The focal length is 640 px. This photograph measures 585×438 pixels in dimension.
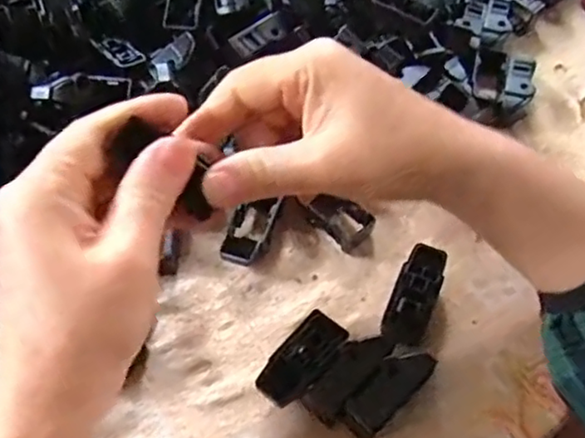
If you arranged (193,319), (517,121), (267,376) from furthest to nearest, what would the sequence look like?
1. (517,121)
2. (193,319)
3. (267,376)

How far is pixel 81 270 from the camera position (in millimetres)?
210

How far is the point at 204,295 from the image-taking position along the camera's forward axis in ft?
1.099

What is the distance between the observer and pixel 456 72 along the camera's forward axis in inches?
15.96

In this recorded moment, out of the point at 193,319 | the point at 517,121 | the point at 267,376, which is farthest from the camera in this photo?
the point at 517,121

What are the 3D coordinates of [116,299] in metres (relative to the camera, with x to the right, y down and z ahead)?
(-0.057, 0.026, 0.209)

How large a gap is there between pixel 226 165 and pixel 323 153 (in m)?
0.038

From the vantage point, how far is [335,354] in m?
0.300

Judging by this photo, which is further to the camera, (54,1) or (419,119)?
(54,1)

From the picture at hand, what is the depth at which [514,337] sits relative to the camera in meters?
0.323

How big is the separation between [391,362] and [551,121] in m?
0.213

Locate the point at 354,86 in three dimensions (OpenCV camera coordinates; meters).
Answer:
(0.024, -0.052, 0.248)

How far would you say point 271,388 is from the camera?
292mm

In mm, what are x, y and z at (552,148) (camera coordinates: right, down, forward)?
(164, -45, 396)

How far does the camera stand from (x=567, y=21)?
45.8 cm

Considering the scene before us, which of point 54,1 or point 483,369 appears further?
point 54,1

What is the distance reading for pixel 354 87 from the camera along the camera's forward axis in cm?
24.8

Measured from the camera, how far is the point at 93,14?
0.394 metres

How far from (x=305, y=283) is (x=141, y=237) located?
136 mm

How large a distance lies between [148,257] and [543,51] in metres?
0.347

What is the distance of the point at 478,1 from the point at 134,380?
33.4cm

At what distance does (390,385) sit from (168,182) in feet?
0.469

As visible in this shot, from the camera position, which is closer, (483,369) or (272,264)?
(483,369)
